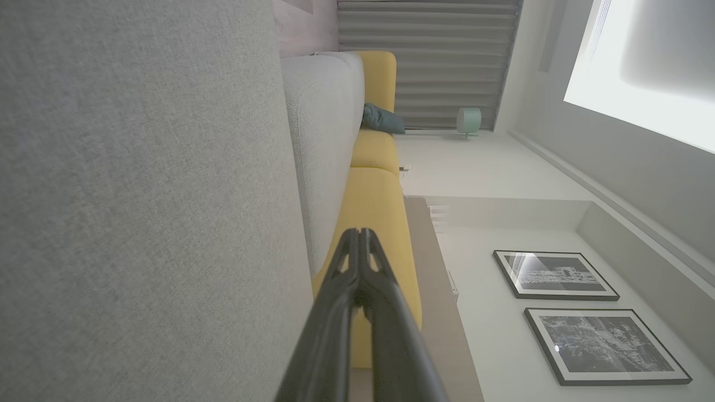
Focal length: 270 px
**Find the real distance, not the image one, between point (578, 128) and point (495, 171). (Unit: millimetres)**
roughly 876 mm

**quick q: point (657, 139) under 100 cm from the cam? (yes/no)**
no

